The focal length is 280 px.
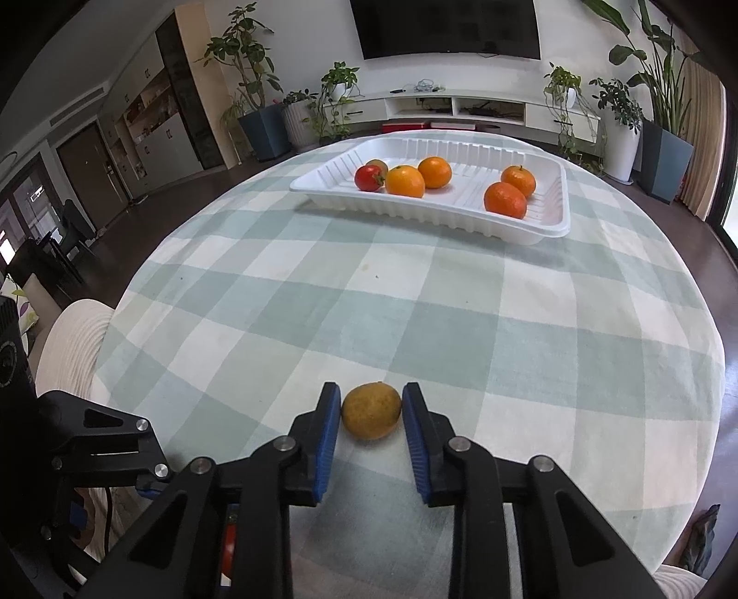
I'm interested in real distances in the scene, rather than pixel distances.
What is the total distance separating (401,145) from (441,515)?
0.41m

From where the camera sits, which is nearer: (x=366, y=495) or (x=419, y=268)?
(x=366, y=495)

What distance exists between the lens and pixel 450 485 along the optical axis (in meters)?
0.06

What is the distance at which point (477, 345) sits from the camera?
14.7 centimetres

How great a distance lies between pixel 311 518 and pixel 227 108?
3373 mm

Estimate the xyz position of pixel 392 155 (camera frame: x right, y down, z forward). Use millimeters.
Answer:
(32, -235, 354)

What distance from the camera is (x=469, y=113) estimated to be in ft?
5.04

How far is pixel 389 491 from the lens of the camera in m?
0.11

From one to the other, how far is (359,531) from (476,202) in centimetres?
27.3

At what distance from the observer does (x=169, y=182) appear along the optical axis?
2946 mm

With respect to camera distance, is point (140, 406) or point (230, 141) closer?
point (140, 406)

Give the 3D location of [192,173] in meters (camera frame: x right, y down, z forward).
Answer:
(-2.265, -1.883, 2.721)

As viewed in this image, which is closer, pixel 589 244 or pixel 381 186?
pixel 589 244

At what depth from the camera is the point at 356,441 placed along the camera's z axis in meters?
0.12

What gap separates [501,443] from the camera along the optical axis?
111mm

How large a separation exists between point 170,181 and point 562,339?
4537 mm

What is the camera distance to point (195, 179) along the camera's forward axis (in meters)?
2.68
